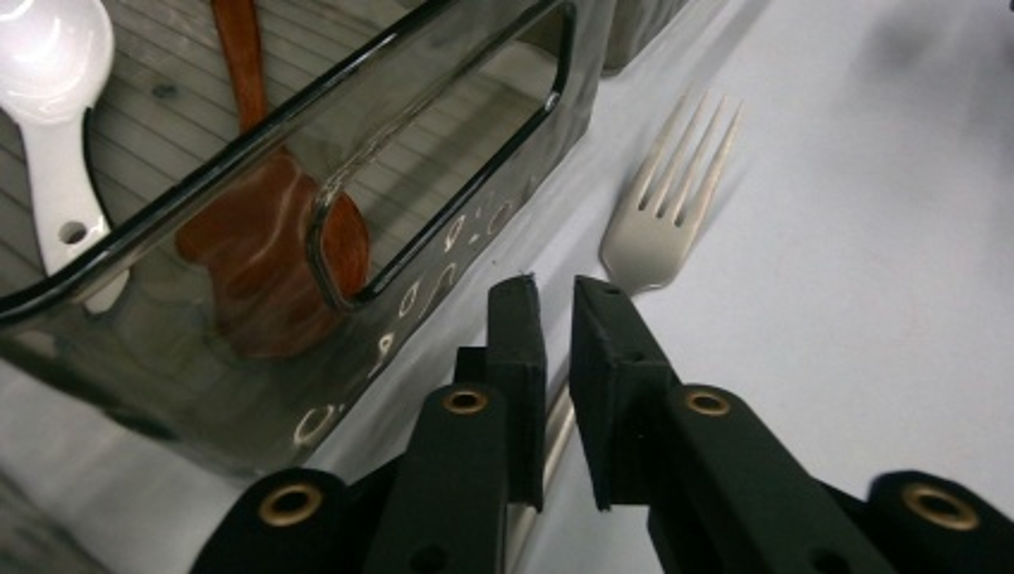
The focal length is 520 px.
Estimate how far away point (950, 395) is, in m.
0.13
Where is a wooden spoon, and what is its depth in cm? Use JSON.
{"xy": [245, 235], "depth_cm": 6.6}
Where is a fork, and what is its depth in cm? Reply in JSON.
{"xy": [654, 230], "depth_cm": 15.5}
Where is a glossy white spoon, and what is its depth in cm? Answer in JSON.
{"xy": [53, 29], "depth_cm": 16.6}
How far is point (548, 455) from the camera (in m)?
0.12
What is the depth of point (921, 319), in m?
0.14
